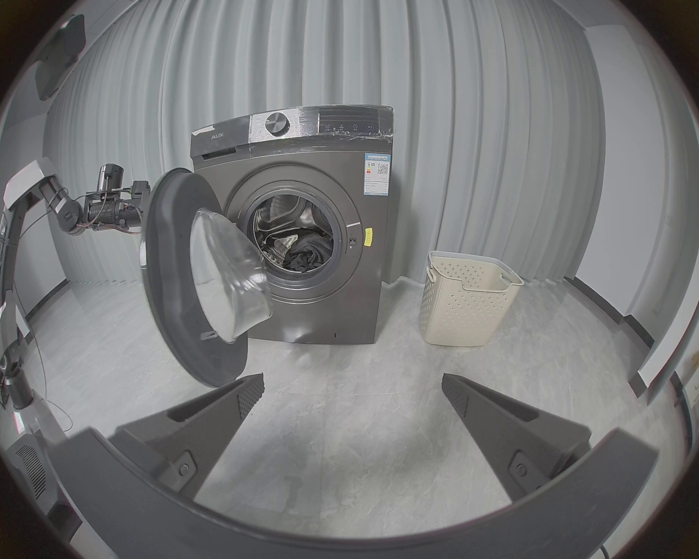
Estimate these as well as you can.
The distance from the camera to pixel (487, 186) exceeds that to pixel (230, 146) by 527mm.
Pixel (230, 146) and pixel (482, 187) are 1257mm apart.
The distance between the camera and pixel (482, 187) comes out to 940mm.
From where the picture was taken, pixel (388, 311) is about 1008mm away.
